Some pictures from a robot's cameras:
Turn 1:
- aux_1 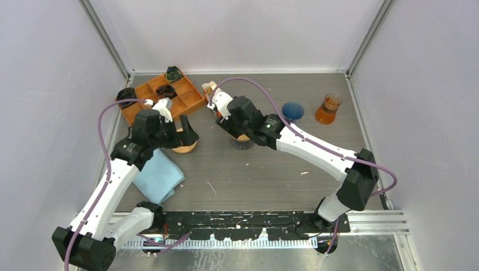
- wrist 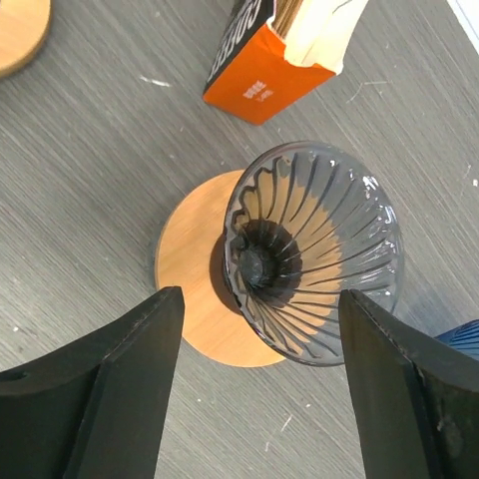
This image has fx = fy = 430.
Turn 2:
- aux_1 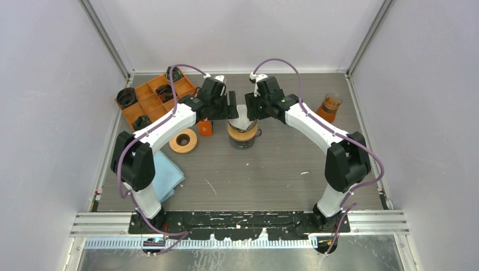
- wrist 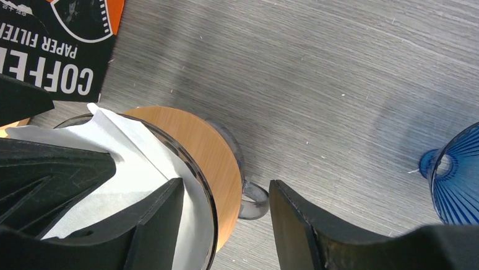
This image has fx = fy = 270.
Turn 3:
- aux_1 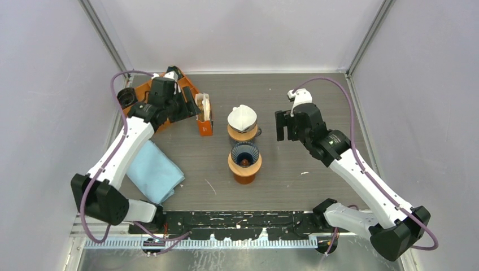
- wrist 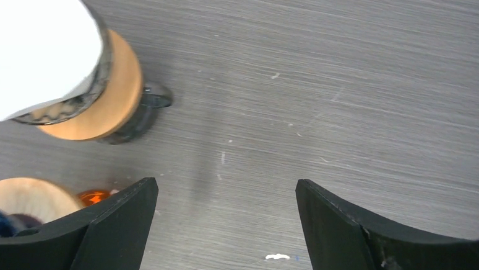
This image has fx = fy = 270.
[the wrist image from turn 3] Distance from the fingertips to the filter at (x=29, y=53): 16.8 centimeters.
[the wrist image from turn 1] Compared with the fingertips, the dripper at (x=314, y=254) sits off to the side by 3.2 centimeters to the right.
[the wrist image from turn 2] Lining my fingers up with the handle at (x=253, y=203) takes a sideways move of 2.2 centimeters to the right.
